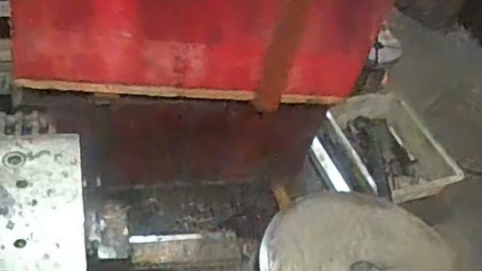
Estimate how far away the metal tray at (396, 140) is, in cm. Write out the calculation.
Edges: (349, 98), (429, 196)
Actual size ≈ 17.3 cm
Size in the image = √((429 − 349)² + (196 − 98)²) = 127 px
Focal length ≈ 600 px
Depth = focal length × actual size / size in the image = 600 × 17.3 / 127 = 81.7 cm
